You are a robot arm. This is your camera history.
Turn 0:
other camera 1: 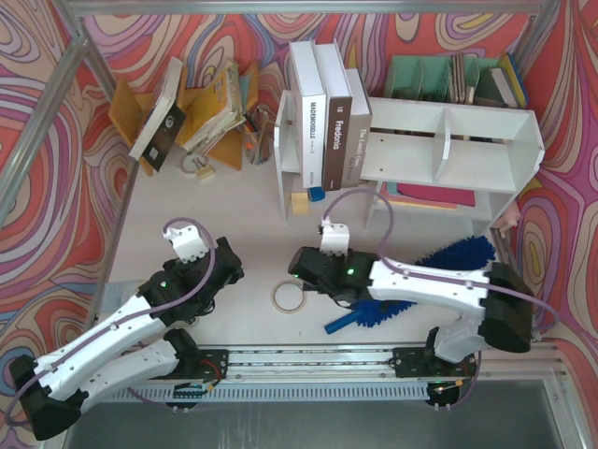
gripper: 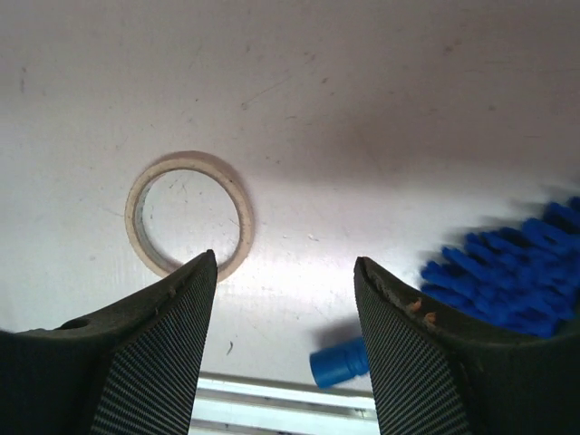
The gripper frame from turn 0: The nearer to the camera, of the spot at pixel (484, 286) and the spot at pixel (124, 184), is the spot at pixel (484, 286).
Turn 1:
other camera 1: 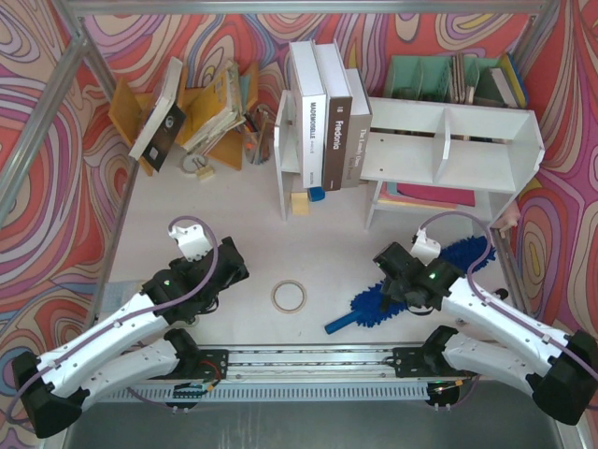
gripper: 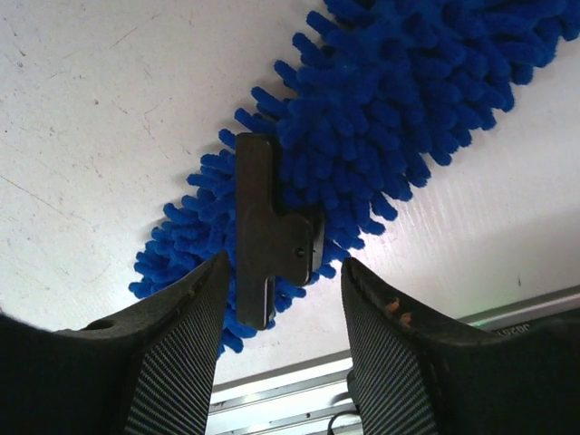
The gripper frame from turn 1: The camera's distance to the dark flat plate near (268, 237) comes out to 6.7 inches.
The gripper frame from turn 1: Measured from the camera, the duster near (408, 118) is 6.0 inches away.
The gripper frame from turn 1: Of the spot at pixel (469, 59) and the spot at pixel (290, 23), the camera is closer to the spot at pixel (469, 59).
